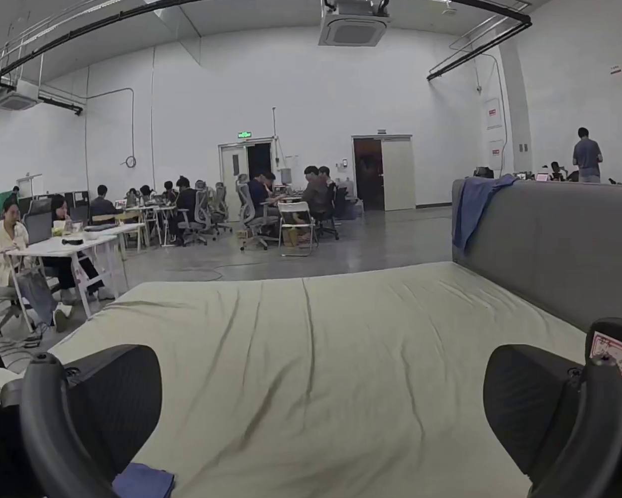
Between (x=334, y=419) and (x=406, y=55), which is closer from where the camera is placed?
(x=334, y=419)

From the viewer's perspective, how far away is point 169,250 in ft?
15.566

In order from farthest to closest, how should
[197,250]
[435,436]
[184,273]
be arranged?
[197,250] > [184,273] > [435,436]

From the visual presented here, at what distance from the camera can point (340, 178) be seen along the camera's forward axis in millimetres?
7392

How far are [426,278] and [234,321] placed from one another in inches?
39.16

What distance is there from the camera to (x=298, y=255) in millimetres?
4165

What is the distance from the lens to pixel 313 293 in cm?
142.4

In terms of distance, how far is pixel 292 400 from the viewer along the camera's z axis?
0.708 meters

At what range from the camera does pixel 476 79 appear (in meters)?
6.686

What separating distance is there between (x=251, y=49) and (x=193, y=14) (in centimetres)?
193.5

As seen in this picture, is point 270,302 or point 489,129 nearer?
point 270,302

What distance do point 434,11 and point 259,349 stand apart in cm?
827.9

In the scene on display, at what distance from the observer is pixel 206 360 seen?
0.892 metres

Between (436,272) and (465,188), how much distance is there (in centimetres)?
50.0

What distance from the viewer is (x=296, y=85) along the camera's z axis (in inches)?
264.76

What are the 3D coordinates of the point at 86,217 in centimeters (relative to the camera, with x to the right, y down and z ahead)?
(-238.1, -24.3, 241.6)

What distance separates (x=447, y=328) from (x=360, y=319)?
0.338 metres

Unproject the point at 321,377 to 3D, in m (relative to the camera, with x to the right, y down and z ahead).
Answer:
(0.029, 0.382, 0.802)

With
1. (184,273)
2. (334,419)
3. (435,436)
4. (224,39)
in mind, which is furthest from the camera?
(224,39)

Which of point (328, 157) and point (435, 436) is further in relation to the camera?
point (328, 157)

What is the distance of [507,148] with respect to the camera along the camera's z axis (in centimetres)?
623.1

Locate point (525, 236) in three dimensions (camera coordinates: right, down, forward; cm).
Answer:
(89.4, -2.0, 97.6)

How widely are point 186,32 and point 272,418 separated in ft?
25.703
